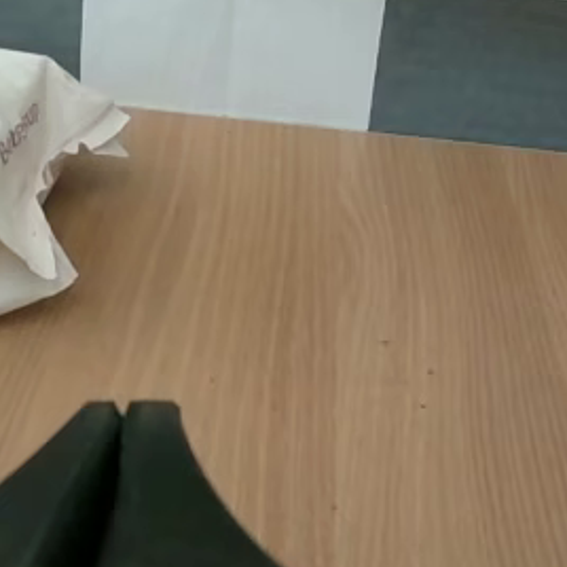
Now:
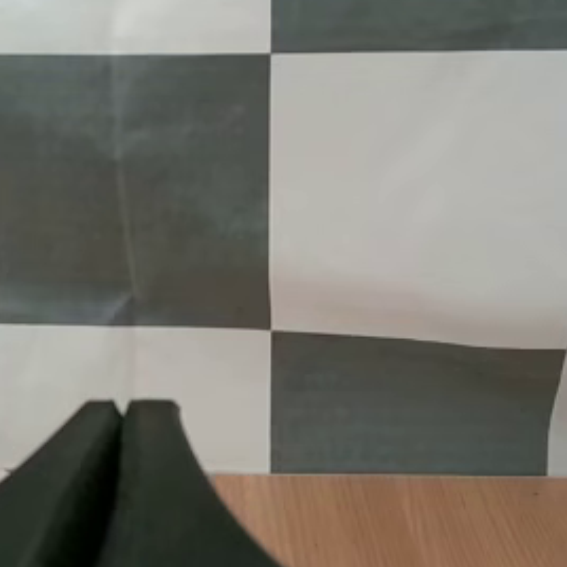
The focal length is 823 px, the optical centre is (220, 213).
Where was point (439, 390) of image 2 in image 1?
[566, 58]
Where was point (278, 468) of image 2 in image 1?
[376, 127]
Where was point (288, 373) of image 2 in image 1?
[401, 25]
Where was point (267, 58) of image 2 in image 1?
out of view
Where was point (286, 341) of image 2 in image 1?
out of view
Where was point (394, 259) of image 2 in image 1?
out of view
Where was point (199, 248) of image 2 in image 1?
out of view
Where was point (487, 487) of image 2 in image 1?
out of view
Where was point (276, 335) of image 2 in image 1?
out of view
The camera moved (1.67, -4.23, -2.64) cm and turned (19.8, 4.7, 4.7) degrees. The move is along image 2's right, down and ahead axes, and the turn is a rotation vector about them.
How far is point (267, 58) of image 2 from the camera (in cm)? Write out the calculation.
In image 1: out of view, so can't triangulate
Depth by eye ≈ 39.5 cm
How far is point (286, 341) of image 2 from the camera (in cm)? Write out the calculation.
In image 1: out of view, so can't triangulate
Depth by eye ≈ 44.8 cm
